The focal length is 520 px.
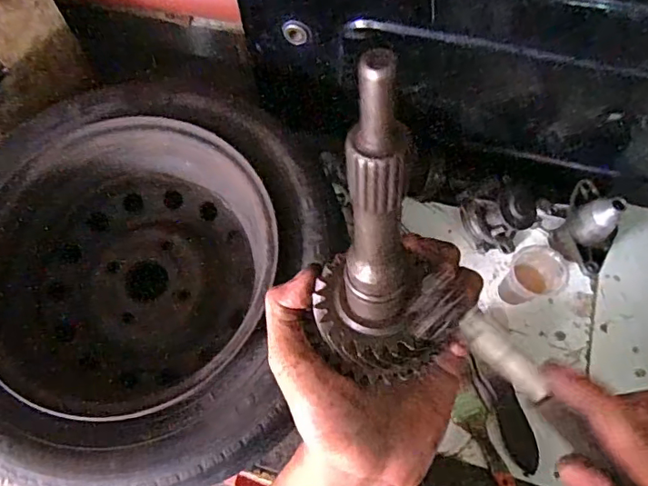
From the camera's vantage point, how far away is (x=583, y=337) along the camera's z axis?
2.464 ft

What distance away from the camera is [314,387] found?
0.240 meters

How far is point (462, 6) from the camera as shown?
1.904ft

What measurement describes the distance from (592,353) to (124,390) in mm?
627

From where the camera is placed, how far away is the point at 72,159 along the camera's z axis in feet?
2.264

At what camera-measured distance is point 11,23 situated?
0.665m

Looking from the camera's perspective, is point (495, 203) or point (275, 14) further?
point (495, 203)

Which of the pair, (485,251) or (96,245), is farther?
(485,251)

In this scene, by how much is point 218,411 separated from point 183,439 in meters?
0.048

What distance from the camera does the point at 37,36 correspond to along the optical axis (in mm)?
718

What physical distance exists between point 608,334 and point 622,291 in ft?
0.218

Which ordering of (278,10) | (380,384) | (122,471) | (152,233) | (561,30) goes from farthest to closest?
(152,233), (278,10), (561,30), (122,471), (380,384)

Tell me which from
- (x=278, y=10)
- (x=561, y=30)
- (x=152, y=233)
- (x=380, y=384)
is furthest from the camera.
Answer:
(x=152, y=233)

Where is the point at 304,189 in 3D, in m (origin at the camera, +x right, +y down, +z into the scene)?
(-0.028, -0.064, 0.641)

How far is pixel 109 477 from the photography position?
50.9 centimetres

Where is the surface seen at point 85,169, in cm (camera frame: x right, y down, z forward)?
(-33.3, -10.1, 69.5)

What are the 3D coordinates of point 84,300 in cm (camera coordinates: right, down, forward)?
(-32.6, 7.8, 66.6)

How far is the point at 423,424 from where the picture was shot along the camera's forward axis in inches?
10.28

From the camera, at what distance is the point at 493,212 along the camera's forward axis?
29.94 inches

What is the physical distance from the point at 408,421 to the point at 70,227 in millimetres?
586

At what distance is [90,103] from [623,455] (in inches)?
27.66

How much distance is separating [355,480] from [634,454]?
0.115m
